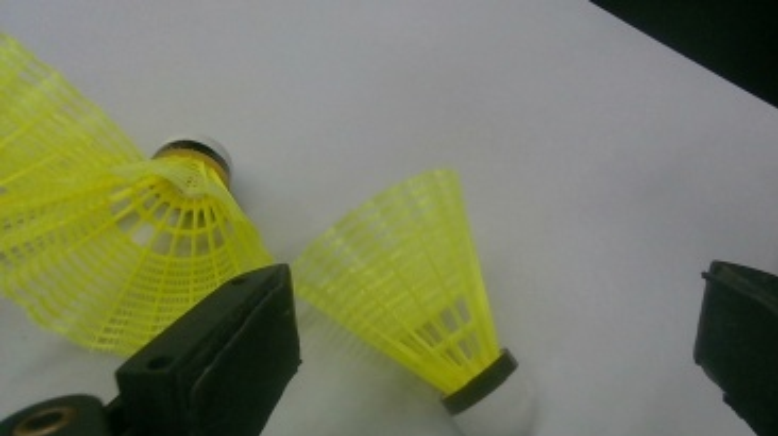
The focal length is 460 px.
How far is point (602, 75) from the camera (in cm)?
32.1
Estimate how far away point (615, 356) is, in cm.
17.8
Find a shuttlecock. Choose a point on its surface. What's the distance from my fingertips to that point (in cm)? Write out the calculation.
Where the fingertips would meet: at (493, 281), depth ≈ 11.2 cm
Shuttlecock: at (130, 235), depth ≈ 15.4 cm
Ahead = object depth - fingertip depth = 15.4 - 11.2 = 4.2 cm
Right of the fingertips ≈ -11.8 cm
Down from the fingertips ≈ -1.3 cm
Straight-line distance = √(ahead² + right² + down²) = √(4.2² + (-11.8)² + (-1.3)²) = 12.6 cm
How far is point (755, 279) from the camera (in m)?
0.077
